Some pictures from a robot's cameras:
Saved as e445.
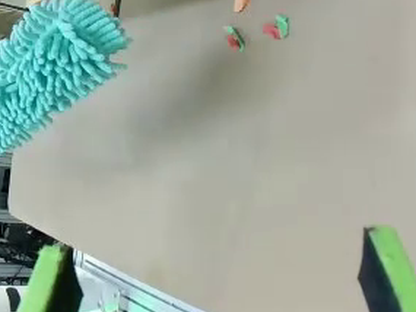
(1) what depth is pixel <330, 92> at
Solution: Estimated at 50.9 cm.
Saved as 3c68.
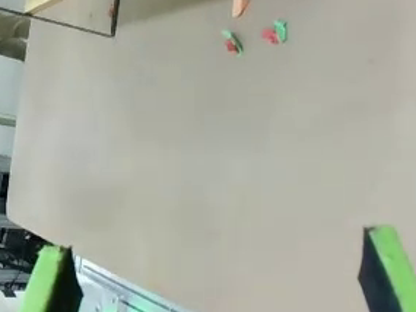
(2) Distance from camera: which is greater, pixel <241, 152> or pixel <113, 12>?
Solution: Pixel <113, 12> is farther.
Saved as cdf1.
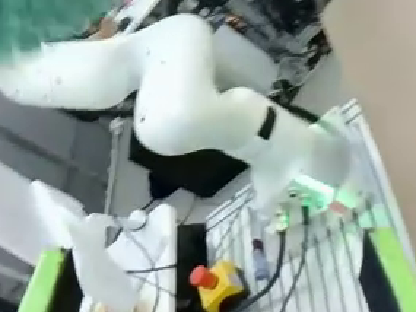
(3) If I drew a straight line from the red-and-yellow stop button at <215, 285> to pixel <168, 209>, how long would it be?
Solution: Straight line: 24.6 cm.
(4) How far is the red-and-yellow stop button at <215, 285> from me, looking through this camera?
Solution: I'd estimate 95.6 cm.
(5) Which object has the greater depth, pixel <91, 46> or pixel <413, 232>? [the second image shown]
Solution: The farther one is pixel <91, 46>.
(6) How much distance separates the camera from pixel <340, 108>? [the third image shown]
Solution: I'd estimate 99.9 cm.
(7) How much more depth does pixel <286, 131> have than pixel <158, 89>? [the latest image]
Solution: by 12.0 cm
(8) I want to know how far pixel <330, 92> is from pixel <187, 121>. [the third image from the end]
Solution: About 22.5 cm.
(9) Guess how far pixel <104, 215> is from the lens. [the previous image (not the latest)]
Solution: It's 80.9 cm away.
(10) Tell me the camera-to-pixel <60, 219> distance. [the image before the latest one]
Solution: 91.5 cm or so.
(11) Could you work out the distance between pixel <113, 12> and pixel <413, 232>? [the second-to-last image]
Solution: About 61.6 cm.
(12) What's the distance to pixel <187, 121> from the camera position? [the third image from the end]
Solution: 67.7 cm.
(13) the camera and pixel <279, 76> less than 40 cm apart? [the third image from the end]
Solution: no
